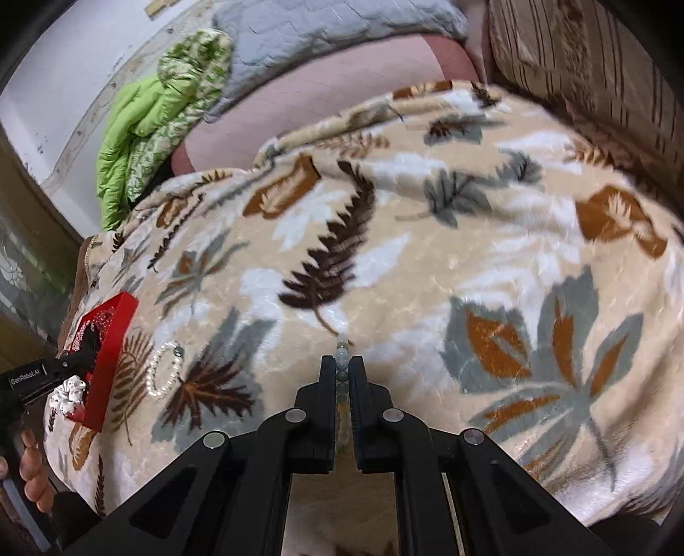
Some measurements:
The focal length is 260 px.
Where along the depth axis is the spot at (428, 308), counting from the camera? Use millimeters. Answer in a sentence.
Seen from the camera, the spot at (428, 308) lies at a depth of 167 mm.
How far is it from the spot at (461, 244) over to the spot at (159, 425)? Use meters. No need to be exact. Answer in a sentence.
Taking depth into account, the spot at (461, 244) and the spot at (159, 425) are 0.32 m apart.
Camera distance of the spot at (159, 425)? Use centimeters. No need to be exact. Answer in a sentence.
The range from the camera to the spot at (159, 425) is 19 cm.
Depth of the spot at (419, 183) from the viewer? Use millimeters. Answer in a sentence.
The spot at (419, 183) is at a depth of 223 mm.
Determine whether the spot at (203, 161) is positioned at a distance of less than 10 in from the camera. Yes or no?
no
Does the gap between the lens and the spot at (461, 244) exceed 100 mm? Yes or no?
yes
